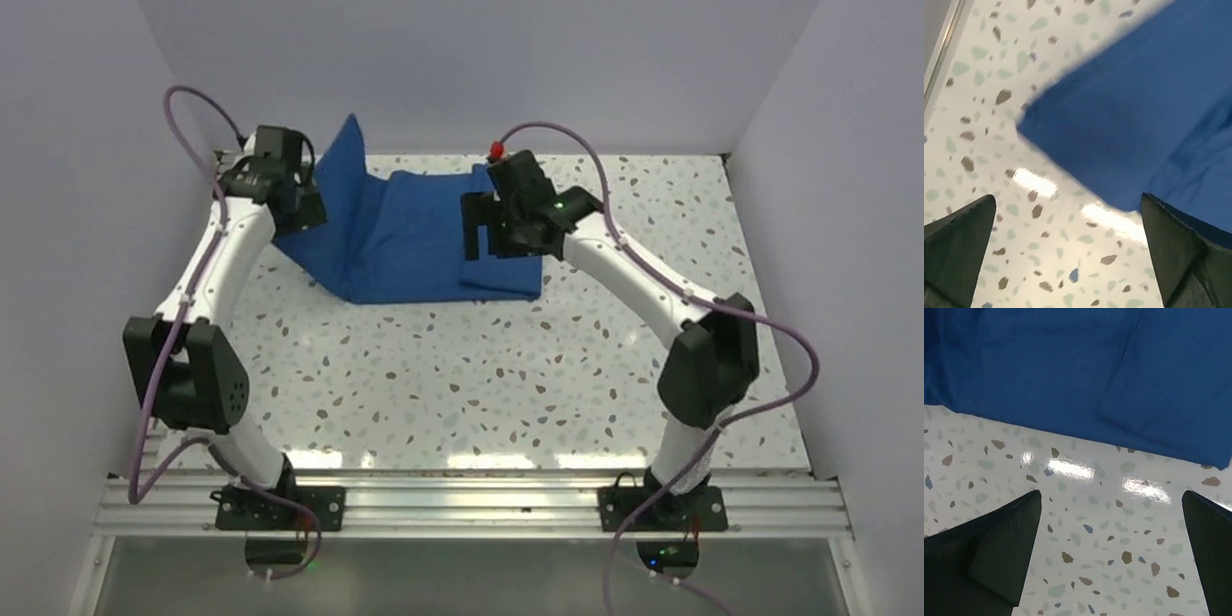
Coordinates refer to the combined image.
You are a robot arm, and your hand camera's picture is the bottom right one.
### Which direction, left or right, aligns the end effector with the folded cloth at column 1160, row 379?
right

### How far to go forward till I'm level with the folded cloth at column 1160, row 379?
about 6.1 inches

